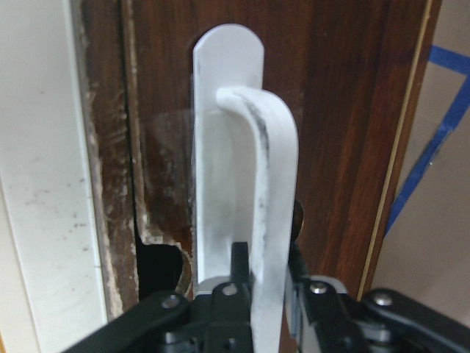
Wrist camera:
Query: Alignment to the handle near 272,184, two components please: lateral and vertical. Use cm. No need to be exact.
Result: Right 0 centimetres; up 4 centimetres.
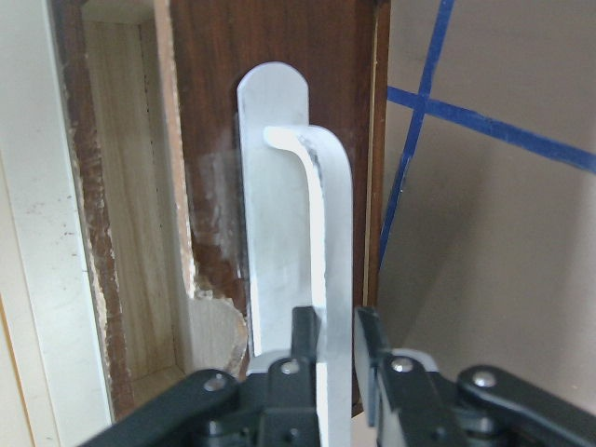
Query: Alignment to the white handle near 321,242, two components please: lateral and vertical. Use cm. No need to be exact.
Result: Left 1 centimetre; up 4 centimetres.
